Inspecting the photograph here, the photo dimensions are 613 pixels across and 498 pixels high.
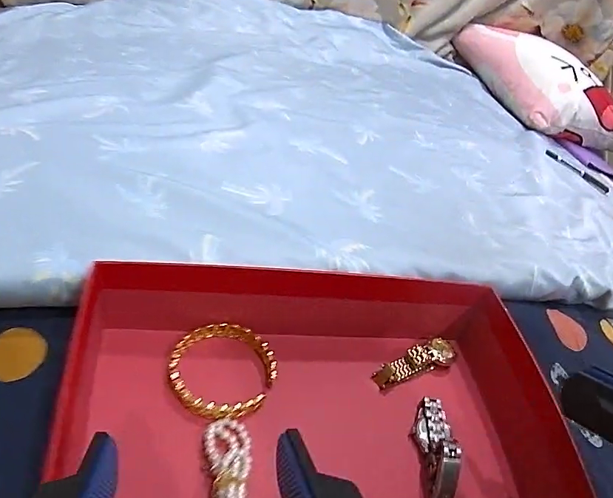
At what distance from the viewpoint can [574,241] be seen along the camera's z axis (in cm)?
43.0

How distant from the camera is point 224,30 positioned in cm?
74.2

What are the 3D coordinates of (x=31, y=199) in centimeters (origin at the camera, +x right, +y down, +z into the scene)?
(-17.5, -3.8, 25.7)

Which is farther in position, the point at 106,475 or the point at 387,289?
the point at 387,289

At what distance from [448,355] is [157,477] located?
0.619 feet

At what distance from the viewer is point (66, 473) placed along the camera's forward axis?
139mm

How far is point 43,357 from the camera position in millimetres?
208

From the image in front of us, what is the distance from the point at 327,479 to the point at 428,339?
208 millimetres

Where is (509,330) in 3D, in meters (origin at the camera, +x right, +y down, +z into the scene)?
(0.125, 0.043, 0.253)

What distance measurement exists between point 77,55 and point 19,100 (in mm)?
196

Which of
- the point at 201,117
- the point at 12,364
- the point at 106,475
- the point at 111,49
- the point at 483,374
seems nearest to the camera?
the point at 106,475

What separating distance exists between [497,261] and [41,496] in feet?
1.11

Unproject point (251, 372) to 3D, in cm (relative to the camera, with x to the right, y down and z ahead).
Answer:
(-2.8, 6.5, 23.5)

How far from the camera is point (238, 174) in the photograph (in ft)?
1.10

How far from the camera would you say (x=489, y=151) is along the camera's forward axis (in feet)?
1.89

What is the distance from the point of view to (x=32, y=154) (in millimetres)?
300

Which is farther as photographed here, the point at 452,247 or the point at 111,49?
the point at 111,49

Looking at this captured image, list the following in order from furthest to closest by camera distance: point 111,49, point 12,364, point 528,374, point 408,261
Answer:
point 111,49, point 408,261, point 528,374, point 12,364

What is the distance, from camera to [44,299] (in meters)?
0.22

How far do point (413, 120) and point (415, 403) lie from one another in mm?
423

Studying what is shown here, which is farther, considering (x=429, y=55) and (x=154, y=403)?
(x=429, y=55)

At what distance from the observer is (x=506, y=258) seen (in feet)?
1.14

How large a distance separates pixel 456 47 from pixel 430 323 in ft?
3.06
